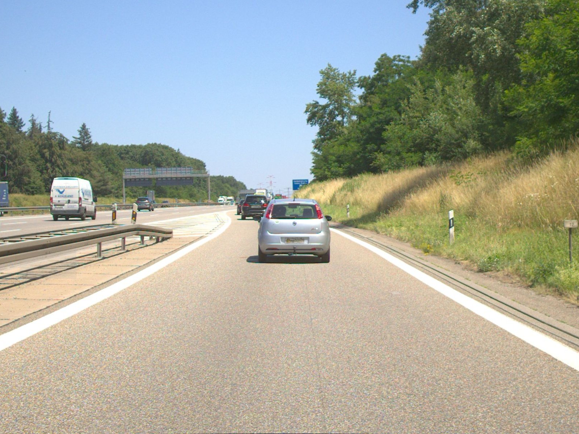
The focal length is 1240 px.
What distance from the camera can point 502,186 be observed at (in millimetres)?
39658

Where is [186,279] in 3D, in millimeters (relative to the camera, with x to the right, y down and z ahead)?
(-1862, 1120, 22450)

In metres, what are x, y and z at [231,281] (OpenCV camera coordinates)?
(-1.01, 1.12, 21.59)

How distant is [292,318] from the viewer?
15304mm

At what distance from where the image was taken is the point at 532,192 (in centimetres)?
3151

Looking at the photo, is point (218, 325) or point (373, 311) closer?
point (218, 325)

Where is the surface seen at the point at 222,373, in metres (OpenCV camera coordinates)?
(-0.56, 1.32, 10.50)

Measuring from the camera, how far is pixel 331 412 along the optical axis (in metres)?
8.65

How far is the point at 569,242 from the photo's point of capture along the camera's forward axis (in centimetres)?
2357

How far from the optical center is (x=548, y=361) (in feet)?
38.0

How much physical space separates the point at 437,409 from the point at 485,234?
24.7 metres

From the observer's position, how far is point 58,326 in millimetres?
14254

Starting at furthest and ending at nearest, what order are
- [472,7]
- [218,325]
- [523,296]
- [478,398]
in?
[472,7] → [523,296] → [218,325] → [478,398]

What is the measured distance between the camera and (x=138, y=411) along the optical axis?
861 cm

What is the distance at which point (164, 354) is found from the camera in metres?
11.8

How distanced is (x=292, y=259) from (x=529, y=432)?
69.4 ft

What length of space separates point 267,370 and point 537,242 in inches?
648

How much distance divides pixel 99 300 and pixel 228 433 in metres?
10.1

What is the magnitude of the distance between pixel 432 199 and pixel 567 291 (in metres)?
34.8

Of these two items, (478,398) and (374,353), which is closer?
(478,398)

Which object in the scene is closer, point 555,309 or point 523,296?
point 555,309

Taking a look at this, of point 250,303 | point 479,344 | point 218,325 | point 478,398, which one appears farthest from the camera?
point 250,303

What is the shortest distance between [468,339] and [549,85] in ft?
115
